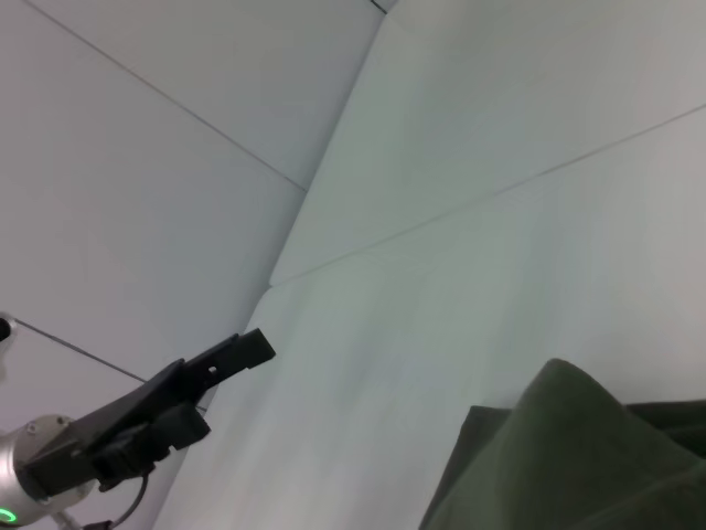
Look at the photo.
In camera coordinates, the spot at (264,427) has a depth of 76 centimetres.
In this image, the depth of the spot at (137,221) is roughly 97 centimetres.
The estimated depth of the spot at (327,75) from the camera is 119 centimetres.
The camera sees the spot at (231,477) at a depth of 76 centimetres.
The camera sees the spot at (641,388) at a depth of 37 centimetres.
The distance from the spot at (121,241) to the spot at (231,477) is 39 centimetres.
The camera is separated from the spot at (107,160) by 96 centimetres.
